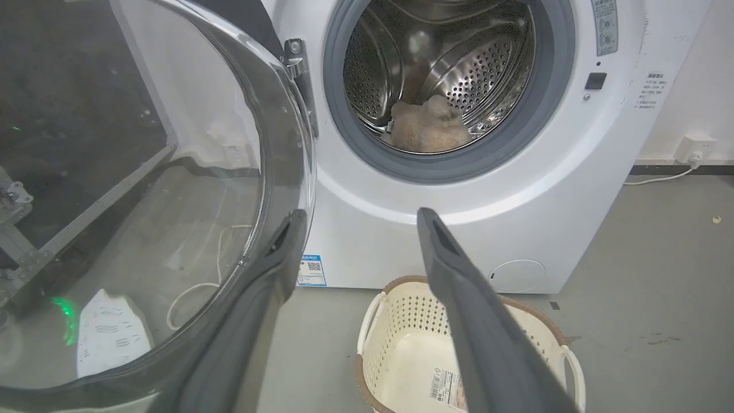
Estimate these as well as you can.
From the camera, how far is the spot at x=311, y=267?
approx. 24.7 inches
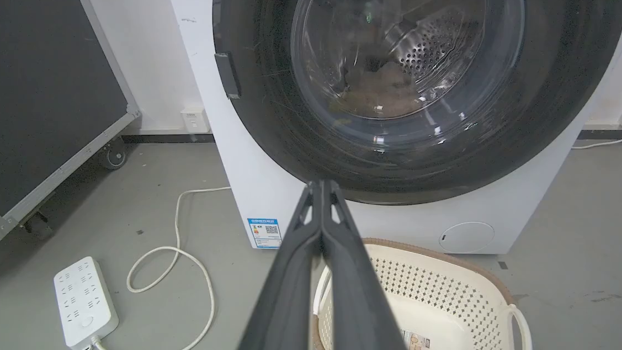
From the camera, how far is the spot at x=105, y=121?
approx. 38.4 inches
